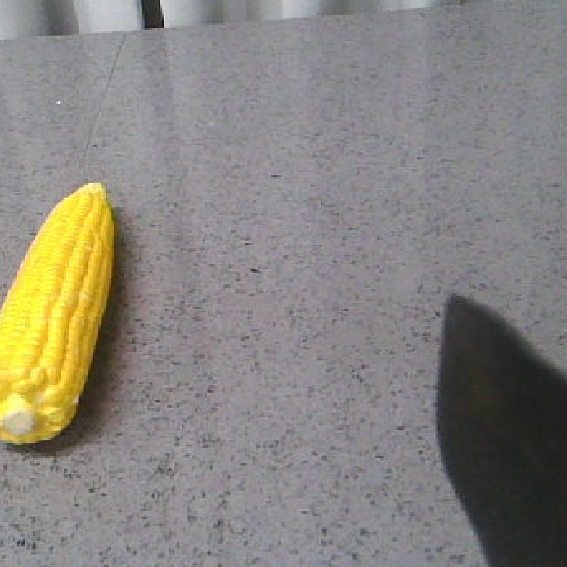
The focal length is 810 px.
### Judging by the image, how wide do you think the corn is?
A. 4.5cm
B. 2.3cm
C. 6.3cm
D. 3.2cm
A.

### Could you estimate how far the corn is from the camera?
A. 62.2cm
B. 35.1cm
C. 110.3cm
B.

